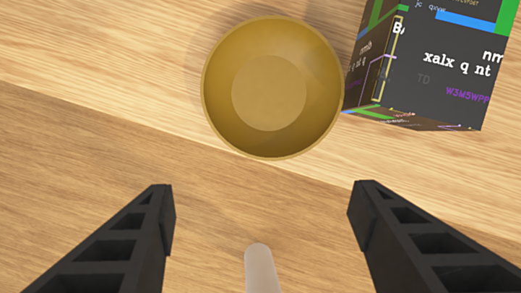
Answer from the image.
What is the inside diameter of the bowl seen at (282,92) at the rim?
approx. 0.13 m
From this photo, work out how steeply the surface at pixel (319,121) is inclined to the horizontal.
approx. 53 degrees
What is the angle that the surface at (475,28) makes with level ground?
approx. 0 degrees
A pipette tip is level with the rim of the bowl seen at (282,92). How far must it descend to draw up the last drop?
approx. 0.03 m
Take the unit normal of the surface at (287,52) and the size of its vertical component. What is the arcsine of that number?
approx. 49 degrees
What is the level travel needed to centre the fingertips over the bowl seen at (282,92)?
approx. 0.07 m
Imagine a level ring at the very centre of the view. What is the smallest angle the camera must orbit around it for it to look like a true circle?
approx. 4 degrees
